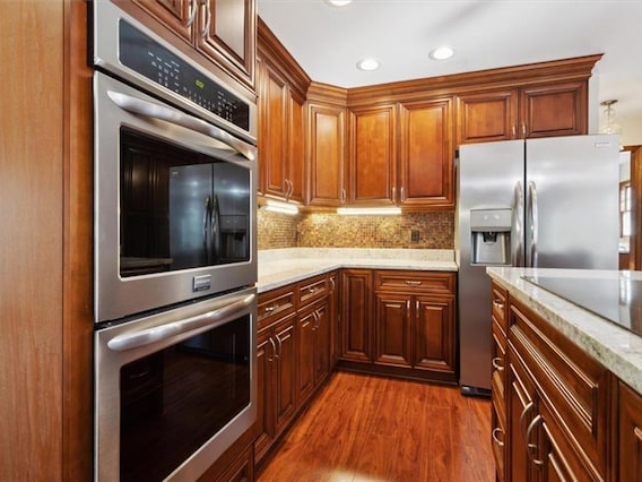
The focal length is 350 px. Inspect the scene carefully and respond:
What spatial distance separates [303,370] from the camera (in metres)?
2.14

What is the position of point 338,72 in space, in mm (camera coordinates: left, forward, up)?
(-142, 2825, 1370)

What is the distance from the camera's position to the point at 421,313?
2.70m

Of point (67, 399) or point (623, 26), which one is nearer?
point (67, 399)

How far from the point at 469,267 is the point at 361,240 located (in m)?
1.17

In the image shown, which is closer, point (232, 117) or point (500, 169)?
point (232, 117)

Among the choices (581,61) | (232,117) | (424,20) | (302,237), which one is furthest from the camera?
(302,237)

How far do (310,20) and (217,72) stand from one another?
1.26 m

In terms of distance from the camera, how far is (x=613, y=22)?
7.02 ft

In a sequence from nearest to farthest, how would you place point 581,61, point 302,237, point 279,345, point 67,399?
point 67,399
point 279,345
point 581,61
point 302,237

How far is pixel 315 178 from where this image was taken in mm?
3039

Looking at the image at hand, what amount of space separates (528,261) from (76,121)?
8.35 feet

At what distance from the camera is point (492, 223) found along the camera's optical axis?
8.08 feet

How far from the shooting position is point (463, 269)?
8.32 ft

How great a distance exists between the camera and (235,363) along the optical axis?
1270 millimetres

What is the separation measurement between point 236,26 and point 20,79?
78 centimetres

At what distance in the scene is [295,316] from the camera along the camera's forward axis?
6.62 ft

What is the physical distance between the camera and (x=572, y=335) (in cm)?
64

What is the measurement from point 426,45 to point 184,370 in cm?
248

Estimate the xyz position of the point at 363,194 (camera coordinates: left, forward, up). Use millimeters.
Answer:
(-387, 3169, 429)

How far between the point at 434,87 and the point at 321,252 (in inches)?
71.1

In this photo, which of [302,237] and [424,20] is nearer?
[424,20]

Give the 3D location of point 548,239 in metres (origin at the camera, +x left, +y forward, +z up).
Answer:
(-1.54, 2.35, 0.01)
